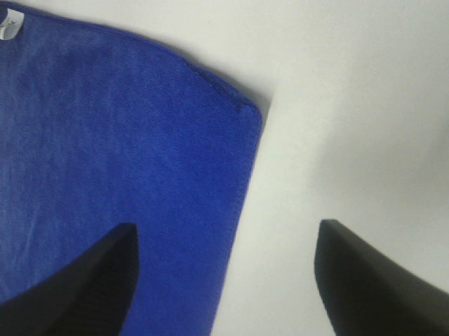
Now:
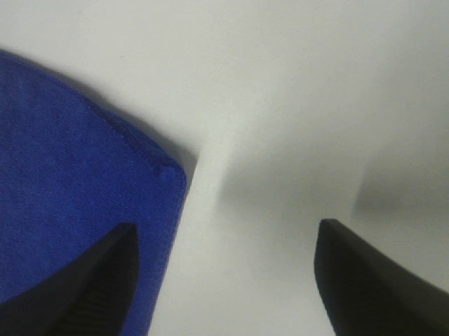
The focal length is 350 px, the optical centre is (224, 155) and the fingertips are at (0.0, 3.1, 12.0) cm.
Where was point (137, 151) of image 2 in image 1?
[222, 95]
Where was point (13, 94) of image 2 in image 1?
[128, 62]
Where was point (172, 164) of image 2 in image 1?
[250, 104]
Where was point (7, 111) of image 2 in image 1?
[123, 76]
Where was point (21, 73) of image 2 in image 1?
[133, 44]
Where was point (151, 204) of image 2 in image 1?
[233, 141]
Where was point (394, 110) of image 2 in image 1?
out of view
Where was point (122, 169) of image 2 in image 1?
[210, 115]
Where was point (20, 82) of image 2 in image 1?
[133, 52]
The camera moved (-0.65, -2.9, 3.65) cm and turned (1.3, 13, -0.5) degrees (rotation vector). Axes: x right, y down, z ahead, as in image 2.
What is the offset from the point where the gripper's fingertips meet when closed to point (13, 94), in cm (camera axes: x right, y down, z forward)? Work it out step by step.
Same point in image 1: (128, 62)
Lens distortion: small
Without the rotation = (128, 62) rotated by (-1.3, -13, 0.5) degrees = (37, 61)
Parallax in y = 61 − 94 = -33 px
Pixels from centre = 61 − 155 = -94 px
Depth = (focal length × move down − pixels from centre × move ahead) ÷ parallax = (350 × (-2.9) − (-94) × 3.65) ÷ (-33) = (-1015 − (-343.1)) ÷ (-33) = -671.9 ÷ (-33) = 20.4 cm
Right of the camera ≈ -12.1 cm
Down from the camera ≈ -3.6 cm
From the fingertips = (right, down, depth) − fingertips = (-12.1, -3.6, 20.4) − (0.0, 3.1, 12.0) = (-12.1, -6.7, 8.4) cm
Would the fingertips close on that exact spot? no
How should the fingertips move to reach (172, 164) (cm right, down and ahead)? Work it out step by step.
Same point in image 1: (250, 104)
Lens distortion: small
Without the rotation = (250, 104) rotated by (-1.3, -13, 0.5) degrees = (171, 112)
Parallax in y = 112 − 164 = -52 px
Pixels from centre = 112 − 155 = -43 px
Depth = (focal length × move down − pixels from centre × move ahead) ÷ parallax = (350 × (-2.9) − (-43) × 3.65) ÷ (-52) = (-1015 − (-156.95)) ÷ (-52) = -858.05 ÷ (-52) = 16.5 cm
Right of the camera = (x − centre x) × depth ÷ focal length = (172 − 224) × 16.5 ÷ 350 = -2.5 cm
Down from the camera = (y − centre y) × depth ÷ focal length = (164 − 155) × 16.5 ÷ 350 = 0.4 cm
From the fingertips = (right, down, depth) − fingertips = (-2.5, 0.4, 16.5) − (0.0, 3.1, 12.0) = (-2.5, -2.7, 4.5) cm
Would the fingertips close on that exact spot? no
